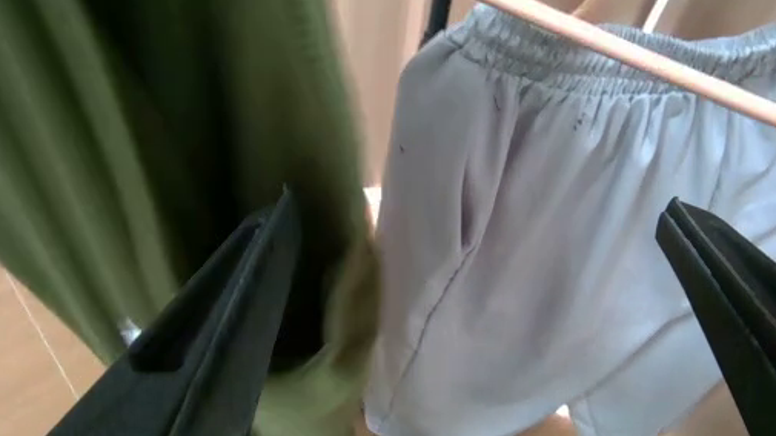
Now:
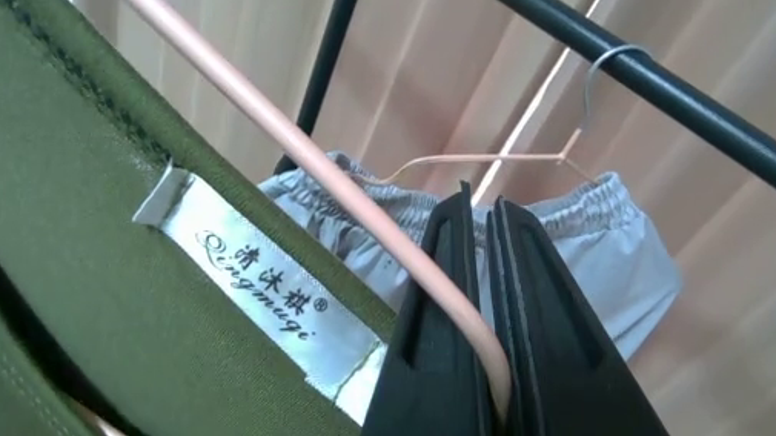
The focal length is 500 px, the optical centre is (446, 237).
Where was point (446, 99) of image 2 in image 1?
out of view
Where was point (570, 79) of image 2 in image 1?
out of view
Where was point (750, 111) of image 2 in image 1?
out of view
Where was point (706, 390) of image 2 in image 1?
out of view
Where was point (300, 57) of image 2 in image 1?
out of view
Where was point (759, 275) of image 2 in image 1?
out of view
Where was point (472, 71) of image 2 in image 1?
out of view
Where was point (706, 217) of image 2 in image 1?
out of view
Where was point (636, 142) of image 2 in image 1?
out of view
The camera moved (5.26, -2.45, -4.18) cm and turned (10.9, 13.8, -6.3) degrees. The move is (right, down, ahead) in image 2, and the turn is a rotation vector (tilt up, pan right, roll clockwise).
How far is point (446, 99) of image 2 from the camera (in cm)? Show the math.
In image 1: out of view, so can't triangulate
Depth ≈ 60.1 cm
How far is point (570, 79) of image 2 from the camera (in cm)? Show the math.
In image 1: out of view, so can't triangulate
Depth ≈ 50.6 cm
